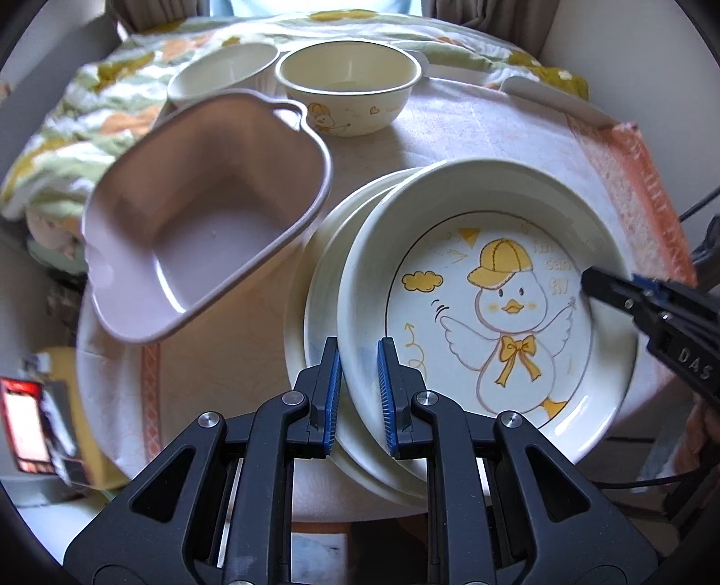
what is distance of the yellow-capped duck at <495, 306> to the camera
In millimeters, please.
It's roughly 135 mm from the lens.
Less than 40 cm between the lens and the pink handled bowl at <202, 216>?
Yes.
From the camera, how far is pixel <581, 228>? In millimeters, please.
126 mm or so.
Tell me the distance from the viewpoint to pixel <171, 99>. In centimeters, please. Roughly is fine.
It's roughly 15 cm from the lens.
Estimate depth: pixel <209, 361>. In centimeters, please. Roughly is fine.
The camera is 14 cm from pixel <209, 361>.
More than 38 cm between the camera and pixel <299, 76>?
No.
